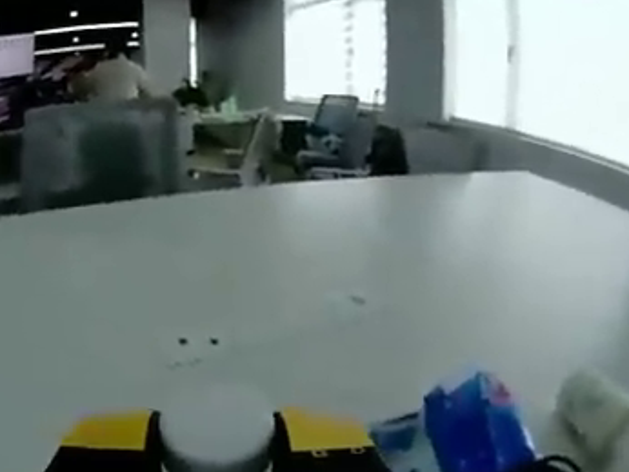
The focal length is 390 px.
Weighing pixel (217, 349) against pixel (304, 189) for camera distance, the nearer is pixel (217, 349).
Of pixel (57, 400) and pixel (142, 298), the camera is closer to pixel (57, 400).
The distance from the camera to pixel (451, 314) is forty-four centimetres.
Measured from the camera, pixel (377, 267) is fifty-four centimetres away.
